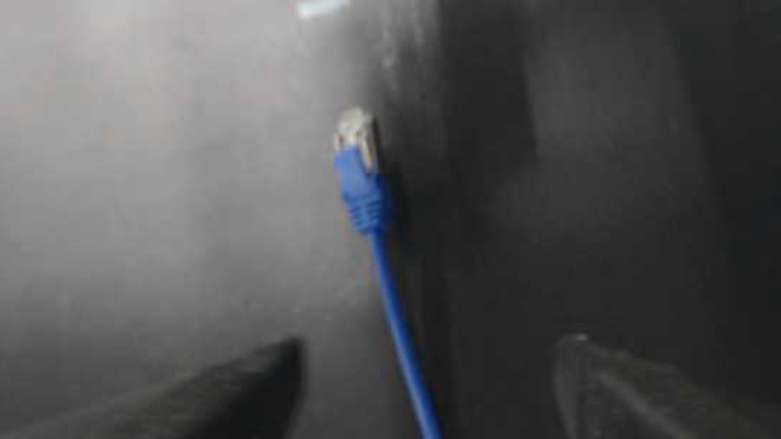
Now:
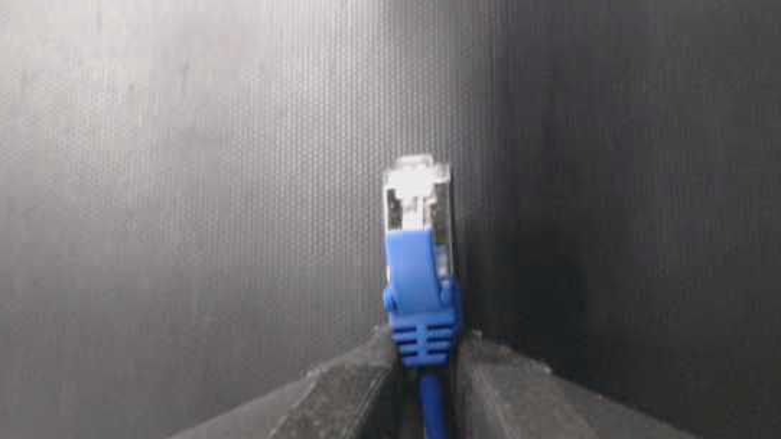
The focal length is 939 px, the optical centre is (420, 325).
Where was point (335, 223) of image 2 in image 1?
[314, 181]
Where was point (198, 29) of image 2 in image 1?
[216, 82]
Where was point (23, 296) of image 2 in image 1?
[129, 261]
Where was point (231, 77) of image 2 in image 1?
[240, 107]
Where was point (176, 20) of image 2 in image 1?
[203, 79]
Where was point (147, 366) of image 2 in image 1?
[210, 288]
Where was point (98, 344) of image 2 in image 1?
[179, 280]
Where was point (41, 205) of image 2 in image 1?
[133, 205]
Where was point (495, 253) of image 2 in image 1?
[412, 181]
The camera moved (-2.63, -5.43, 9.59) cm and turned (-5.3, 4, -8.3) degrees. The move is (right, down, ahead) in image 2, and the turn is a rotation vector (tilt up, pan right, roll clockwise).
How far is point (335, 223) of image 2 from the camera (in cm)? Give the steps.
Match in image 1: (314, 181)
Lens distortion: small
With the camera's turn undone = (314, 181) rotated by (5.3, -4, 8.3) degrees = (273, 70)
Shift in y = 70 − 223 = -153 px
Pixels from centre = 70 − 325 = -255 px
Depth = (focal length × move down − pixels from centre × move ahead) / shift = (939 × (-5.43) − (-255) × 9.59) / (-153) = (-5098.77 − (-2445.45)) / (-153) = -2653.32 / (-153) = 17.3 cm
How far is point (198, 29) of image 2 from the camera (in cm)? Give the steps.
Match in image 1: (216, 82)
Lens distortion: small
With the camera's turn undone = (216, 82) rotated by (5.3, -4, 8.3) degrees = (185, -51)
Shift in y = -51 − 29 = -80 px
Pixels from centre = -51 − 325 = -376 px
Depth = (focal length × move down − pixels from centre × move ahead) / shift = (939 × (-5.43) − (-376) × 9.59) / (-80) = (-5098.77 − (-3605.84)) / (-80) = -1492.93 / (-80) = 18.7 cm
